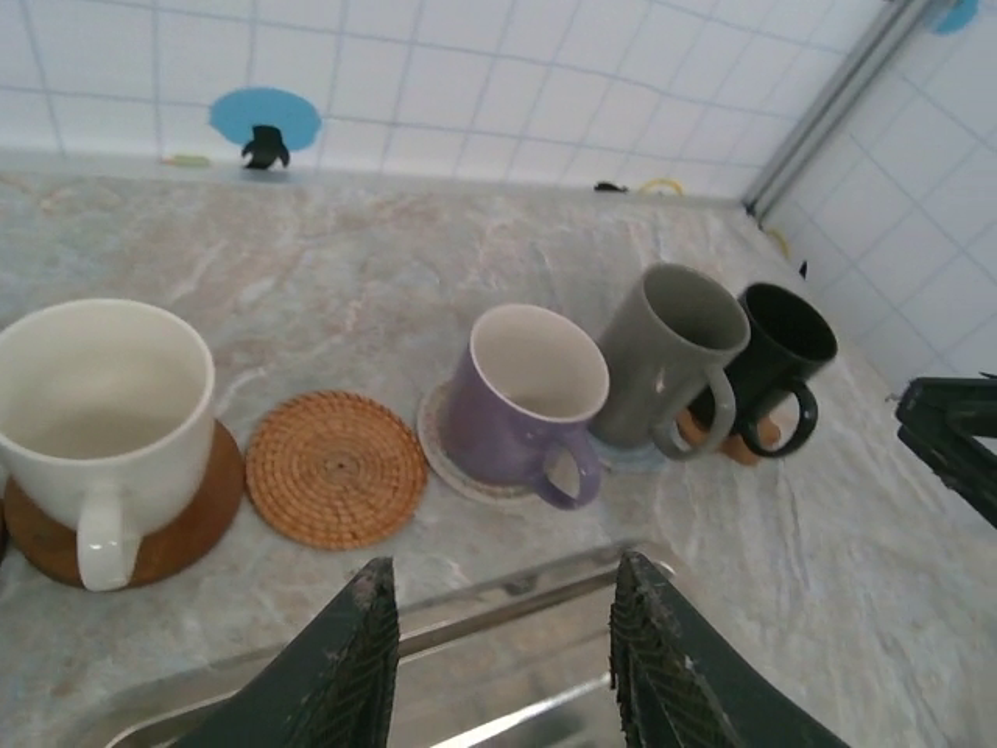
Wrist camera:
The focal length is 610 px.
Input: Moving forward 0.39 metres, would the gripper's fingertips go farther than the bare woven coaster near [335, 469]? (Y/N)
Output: Y
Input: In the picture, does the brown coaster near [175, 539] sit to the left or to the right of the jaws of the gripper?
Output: left
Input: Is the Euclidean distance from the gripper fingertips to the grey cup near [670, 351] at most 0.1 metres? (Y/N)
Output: N
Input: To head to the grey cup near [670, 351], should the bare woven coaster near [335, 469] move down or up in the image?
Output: up
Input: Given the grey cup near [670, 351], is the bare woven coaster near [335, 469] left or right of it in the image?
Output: left
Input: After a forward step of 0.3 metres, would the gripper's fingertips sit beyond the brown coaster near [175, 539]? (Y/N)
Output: Y
